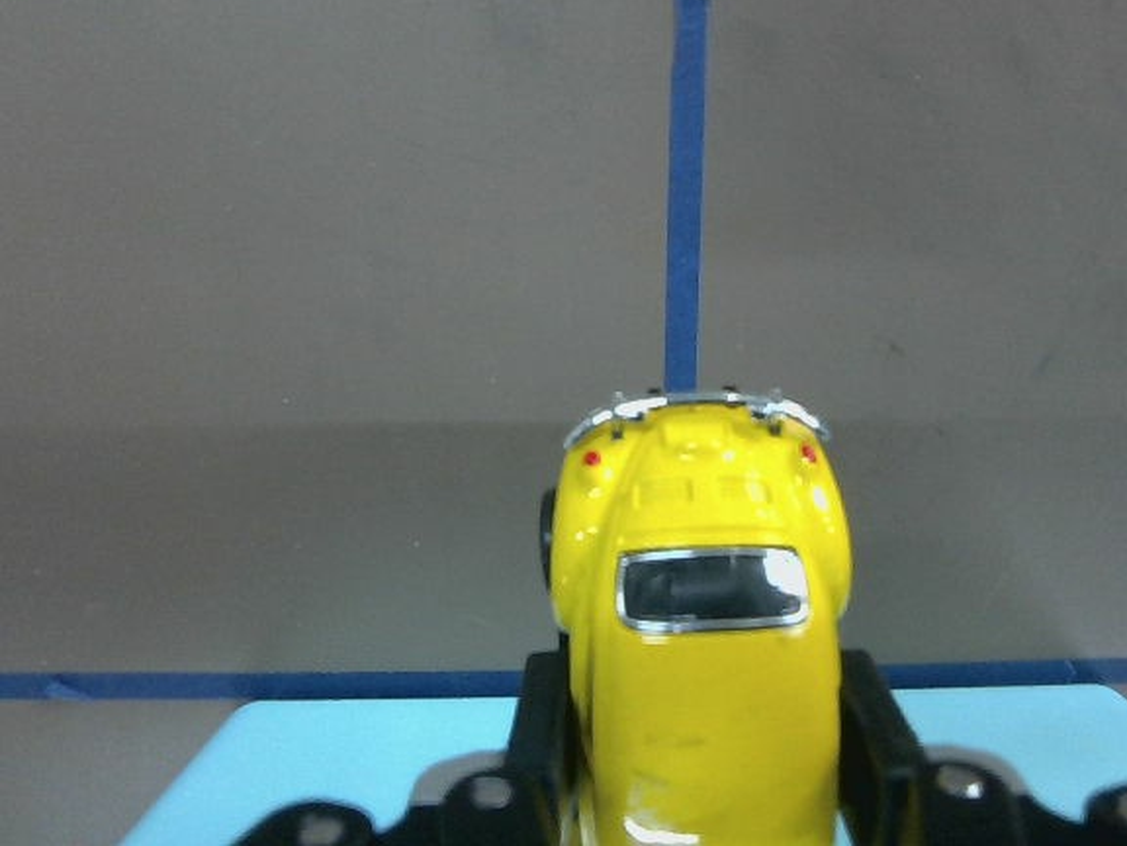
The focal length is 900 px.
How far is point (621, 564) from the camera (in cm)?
12.7
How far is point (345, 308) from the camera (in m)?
0.273
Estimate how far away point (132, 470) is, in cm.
28.2
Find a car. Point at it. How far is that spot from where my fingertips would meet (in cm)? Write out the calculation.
Where the fingertips would meet: at (699, 710), depth ≈ 16.0 cm
Car: at (697, 553), depth ≈ 12.6 cm
Forward = object depth − fingertip depth = 12.6 − 16.0 = -3.4 cm
Right of the fingertips ≈ -0.3 cm
Down from the fingertips ≈ -3.5 cm
Distance = √(forward² + right² + down²) = √((-3.4)² + (-0.3)² + (-3.5)²) = 4.9 cm
